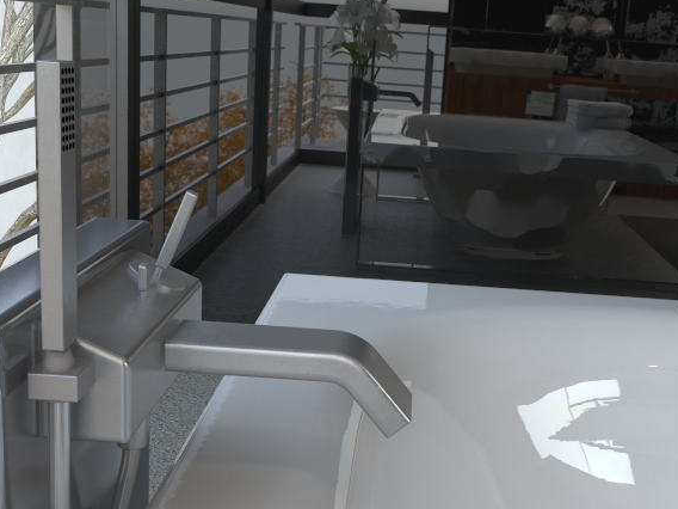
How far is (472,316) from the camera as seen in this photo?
5.32 ft

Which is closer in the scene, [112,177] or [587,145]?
[587,145]

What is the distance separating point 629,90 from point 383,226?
2.53 feet

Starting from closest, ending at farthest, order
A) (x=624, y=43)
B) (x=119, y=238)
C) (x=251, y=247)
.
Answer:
(x=119, y=238) < (x=624, y=43) < (x=251, y=247)

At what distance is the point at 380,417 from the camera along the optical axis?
0.86 m

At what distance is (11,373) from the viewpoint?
72 centimetres

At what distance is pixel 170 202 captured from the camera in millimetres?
3024

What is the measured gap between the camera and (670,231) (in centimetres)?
293

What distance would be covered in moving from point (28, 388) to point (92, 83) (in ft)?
16.8

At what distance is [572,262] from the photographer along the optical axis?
297 centimetres

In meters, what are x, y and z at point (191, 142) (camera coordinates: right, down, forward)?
(-0.41, -0.31, 2.98)

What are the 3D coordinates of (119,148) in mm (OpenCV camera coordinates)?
(-591, -284, 2940)

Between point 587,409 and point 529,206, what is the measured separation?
1396 mm

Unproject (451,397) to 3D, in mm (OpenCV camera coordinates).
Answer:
(163, 206, 1511)

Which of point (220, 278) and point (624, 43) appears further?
point (220, 278)

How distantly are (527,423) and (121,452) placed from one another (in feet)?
2.47

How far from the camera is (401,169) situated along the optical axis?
9.69 feet

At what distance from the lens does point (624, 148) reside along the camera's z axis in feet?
9.49

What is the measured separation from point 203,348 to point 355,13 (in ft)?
7.06

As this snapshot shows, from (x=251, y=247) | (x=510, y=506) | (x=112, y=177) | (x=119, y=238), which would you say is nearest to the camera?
(x=119, y=238)

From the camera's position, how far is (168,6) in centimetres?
292

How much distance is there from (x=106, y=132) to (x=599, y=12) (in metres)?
3.62
